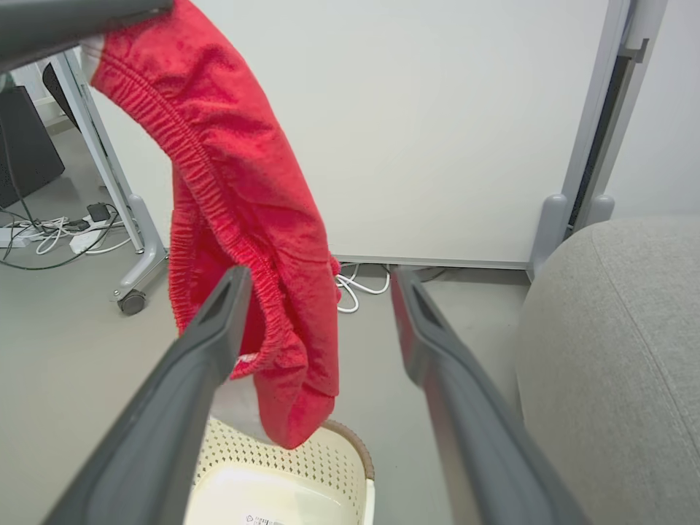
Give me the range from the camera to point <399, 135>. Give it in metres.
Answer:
0.67 meters
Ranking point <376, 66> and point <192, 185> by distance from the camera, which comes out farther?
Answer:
point <376, 66>
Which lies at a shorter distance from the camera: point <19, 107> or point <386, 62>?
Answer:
point <386, 62>
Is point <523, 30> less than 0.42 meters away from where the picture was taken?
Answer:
no
